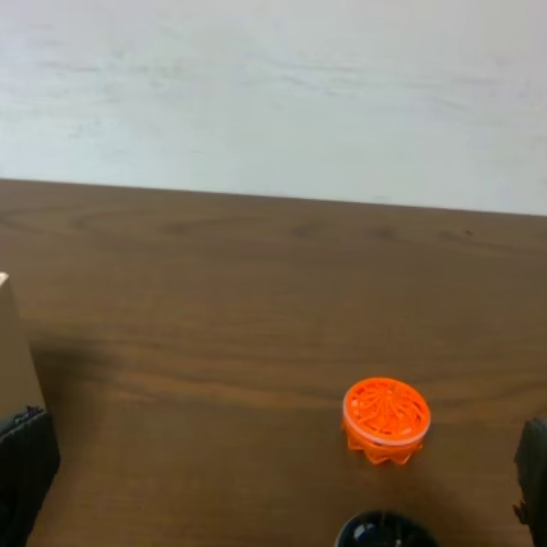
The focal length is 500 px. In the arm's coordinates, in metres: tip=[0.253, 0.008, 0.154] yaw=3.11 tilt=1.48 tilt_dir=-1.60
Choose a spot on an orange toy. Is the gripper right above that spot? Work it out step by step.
Orange toy: at (386, 409)
Going straight down, the gripper lands: below the image
Error right in the image ≈ 0.060 m
Error up in the image ≈ 0.150 m
Image right, in the arm's axes = (cos(yaw), sin(yaw)) = (cos(3.11), sin(3.11)) = (-1.000, 0.032)
Image up, in the arm's axes = (-sin(yaw), cos(yaw)) = (-0.032, -1.000)
Move = error right · image right + error up · image up = 0.060 · (-1.000, 0.032) + 0.150 · (-0.032, -1.000) = (-0.065, -0.148) m
Target = tip + move = (0.253, 0.008) + (-0.065, -0.148) = (0.188, -0.140) m
Length of the move = √((-0.065)² + (-0.148)²) = 0.162 m
Lined up (within 0.02 m)? 0.162 ≥ 0.02, so no
